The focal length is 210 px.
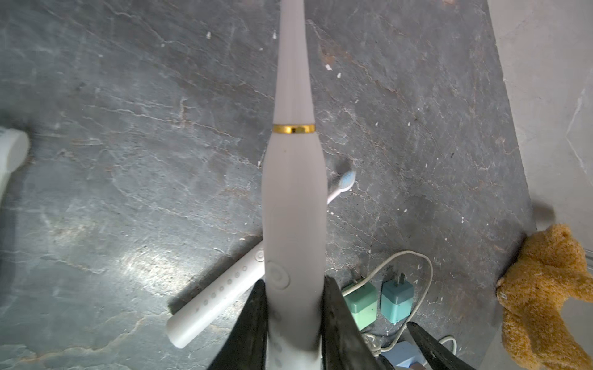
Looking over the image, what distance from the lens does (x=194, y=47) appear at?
154 mm

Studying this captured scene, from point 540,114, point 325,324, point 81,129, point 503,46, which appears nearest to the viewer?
point 325,324

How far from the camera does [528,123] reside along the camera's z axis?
1.330 feet

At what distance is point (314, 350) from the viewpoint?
0.083 metres

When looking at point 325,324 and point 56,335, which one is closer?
point 325,324

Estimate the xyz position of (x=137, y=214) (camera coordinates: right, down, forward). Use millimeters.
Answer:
(-119, 26, 156)

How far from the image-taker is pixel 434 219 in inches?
13.25

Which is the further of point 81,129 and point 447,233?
point 447,233

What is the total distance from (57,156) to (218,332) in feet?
0.608

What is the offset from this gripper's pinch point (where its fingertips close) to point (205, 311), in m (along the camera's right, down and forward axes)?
(-0.073, 0.053, 0.074)

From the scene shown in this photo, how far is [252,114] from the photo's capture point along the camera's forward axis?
181mm

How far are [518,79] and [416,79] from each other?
10.41 inches

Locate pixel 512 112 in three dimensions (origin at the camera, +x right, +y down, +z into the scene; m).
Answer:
(0.419, -0.117, 0.400)

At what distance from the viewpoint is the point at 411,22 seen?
0.800ft

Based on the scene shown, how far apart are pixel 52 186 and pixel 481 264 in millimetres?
666

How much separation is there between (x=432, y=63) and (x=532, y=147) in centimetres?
37.2

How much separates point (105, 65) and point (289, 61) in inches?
5.73

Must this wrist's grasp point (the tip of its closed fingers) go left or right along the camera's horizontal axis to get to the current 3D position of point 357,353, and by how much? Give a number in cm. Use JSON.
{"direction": "right", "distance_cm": 1.8}

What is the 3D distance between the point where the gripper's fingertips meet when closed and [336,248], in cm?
16.6

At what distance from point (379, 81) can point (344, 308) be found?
0.757 ft

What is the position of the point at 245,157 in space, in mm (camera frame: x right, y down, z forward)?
(-44, -17, 184)

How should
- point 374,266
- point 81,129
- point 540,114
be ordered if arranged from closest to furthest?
point 81,129 → point 374,266 → point 540,114

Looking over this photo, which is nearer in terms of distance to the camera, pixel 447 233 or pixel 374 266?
pixel 374 266

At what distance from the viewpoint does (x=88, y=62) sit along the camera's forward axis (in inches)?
5.15

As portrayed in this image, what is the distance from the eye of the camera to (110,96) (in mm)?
138

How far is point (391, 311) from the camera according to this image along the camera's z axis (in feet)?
0.946

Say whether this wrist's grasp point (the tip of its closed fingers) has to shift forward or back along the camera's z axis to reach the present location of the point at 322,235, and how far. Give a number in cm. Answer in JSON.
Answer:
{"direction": "back", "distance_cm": 2.0}
